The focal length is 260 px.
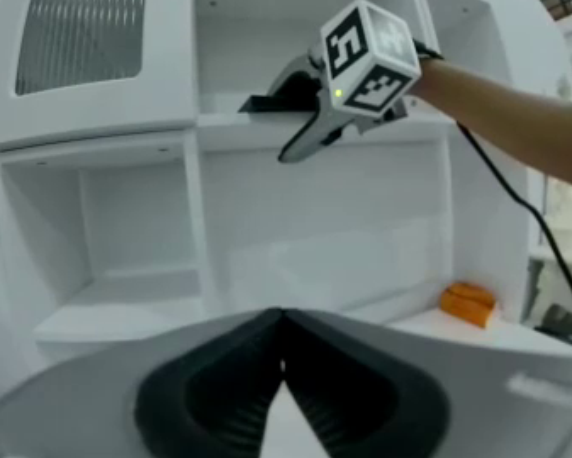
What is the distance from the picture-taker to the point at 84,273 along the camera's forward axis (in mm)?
432

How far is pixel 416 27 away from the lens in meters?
0.358

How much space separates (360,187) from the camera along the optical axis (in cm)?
62.9

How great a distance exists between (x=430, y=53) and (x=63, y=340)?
0.592 meters

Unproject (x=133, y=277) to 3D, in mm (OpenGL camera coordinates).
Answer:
(-322, -112, -499)

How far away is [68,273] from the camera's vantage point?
380 mm

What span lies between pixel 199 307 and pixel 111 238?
26.4 centimetres

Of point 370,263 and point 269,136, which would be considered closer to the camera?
point 269,136

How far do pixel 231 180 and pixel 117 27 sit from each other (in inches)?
14.13

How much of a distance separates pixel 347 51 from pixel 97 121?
27.7 cm

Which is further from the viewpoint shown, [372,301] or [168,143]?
[372,301]

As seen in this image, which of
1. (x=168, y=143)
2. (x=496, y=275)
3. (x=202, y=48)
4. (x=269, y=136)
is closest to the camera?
(x=168, y=143)

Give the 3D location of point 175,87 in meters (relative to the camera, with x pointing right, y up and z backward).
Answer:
(-0.126, 0.160, -0.248)

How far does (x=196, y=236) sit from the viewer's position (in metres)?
0.299

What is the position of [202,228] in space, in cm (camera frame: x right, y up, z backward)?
(-9.9, 0.0, -30.0)

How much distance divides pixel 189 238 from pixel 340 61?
0.445 meters

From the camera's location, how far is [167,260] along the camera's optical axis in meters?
0.516

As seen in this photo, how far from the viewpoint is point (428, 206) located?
709 mm

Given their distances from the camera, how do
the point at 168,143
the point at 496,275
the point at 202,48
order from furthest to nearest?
the point at 496,275 > the point at 202,48 > the point at 168,143

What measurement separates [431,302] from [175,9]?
37.59 inches

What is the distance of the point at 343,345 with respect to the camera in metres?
0.081

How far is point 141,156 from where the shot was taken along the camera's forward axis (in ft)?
1.153
